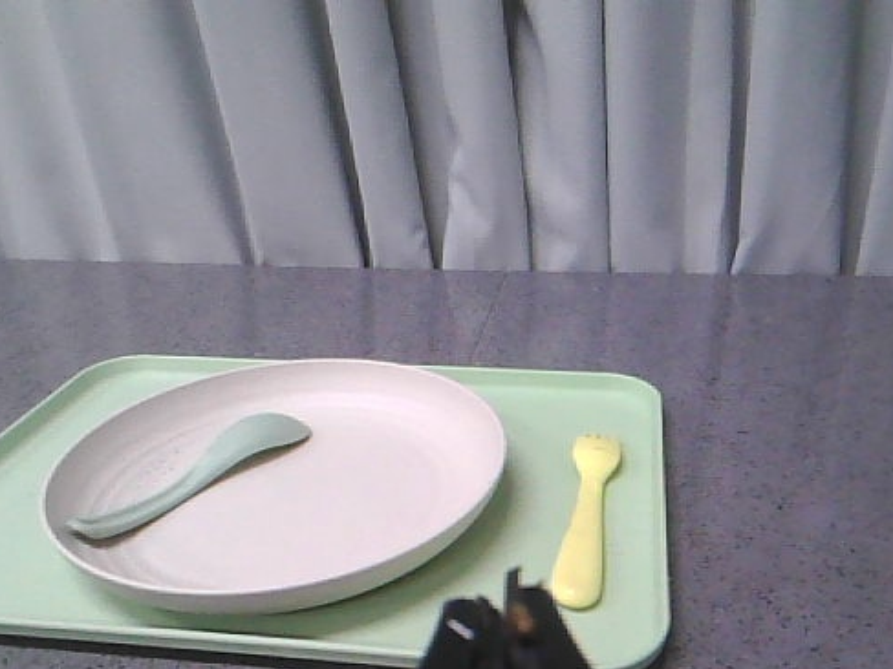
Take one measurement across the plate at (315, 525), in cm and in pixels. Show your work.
Actual size ≈ 21.3 cm
Edge pixels: (45, 523), (504, 454)
Size in pixels = √((504 − 45)² + (523 − 454)²) = 464 px
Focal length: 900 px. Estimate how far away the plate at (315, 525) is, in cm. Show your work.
Depth = focal length × actual size ÷ size in pixels = 900 × 21.3 ÷ 464 = 41.3 cm
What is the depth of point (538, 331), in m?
0.671
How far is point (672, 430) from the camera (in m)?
0.527
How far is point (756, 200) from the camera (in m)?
0.737
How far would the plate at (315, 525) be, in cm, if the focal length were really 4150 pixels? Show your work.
Depth = focal length × actual size ÷ size in pixels = 4150 × 21.3 ÷ 464 = 190.5 cm
